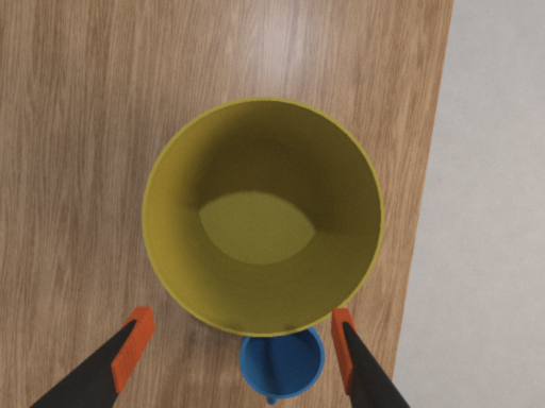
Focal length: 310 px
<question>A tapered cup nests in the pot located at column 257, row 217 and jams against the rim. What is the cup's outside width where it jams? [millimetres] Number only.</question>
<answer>164</answer>
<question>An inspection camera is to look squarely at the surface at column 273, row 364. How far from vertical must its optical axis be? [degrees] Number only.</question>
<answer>86</answer>
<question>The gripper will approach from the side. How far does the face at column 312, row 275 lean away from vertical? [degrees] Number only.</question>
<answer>4</answer>
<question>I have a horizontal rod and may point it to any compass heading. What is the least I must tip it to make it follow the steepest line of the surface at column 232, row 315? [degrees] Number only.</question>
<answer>89</answer>
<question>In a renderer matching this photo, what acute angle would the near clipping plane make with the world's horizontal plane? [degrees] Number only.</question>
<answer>6</answer>
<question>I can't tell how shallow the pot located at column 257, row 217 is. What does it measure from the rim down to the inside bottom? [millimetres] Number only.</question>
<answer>144</answer>
